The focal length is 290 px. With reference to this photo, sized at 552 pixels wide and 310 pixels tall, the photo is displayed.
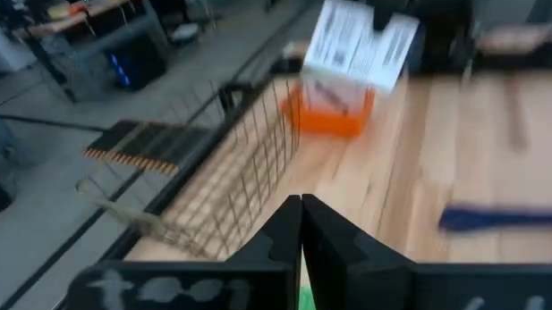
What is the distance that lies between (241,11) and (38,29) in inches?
118.79

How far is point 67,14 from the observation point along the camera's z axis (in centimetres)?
273.2

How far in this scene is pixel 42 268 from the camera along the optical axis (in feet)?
5.142

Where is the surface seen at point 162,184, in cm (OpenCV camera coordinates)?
(-19.3, 5.0, 49.0)

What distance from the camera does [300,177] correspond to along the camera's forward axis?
456mm

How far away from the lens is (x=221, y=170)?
1.677 feet

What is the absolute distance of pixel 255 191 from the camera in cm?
45.4

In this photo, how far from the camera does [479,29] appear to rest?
53.7 cm

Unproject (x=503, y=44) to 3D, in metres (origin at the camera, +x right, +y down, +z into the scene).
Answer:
(0.468, -0.228, 0.591)

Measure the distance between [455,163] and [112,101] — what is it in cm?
349.6

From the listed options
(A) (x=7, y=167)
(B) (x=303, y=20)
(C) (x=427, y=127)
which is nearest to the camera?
(C) (x=427, y=127)

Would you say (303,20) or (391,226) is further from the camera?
(303,20)

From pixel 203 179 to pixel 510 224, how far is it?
1.418ft

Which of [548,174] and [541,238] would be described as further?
[548,174]

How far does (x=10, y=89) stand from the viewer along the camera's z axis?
415.7 centimetres

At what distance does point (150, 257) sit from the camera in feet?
1.313

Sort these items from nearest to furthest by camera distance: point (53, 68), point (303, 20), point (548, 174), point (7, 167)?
point (548, 174) → point (7, 167) → point (53, 68) → point (303, 20)

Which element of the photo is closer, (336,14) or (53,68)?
(336,14)

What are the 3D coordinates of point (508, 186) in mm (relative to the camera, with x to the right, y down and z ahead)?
(292, 39, 359)

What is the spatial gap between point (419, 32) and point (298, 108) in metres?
0.287

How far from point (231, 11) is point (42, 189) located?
4107 millimetres

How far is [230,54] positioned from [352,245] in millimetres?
3623

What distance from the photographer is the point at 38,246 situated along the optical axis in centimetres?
170.4
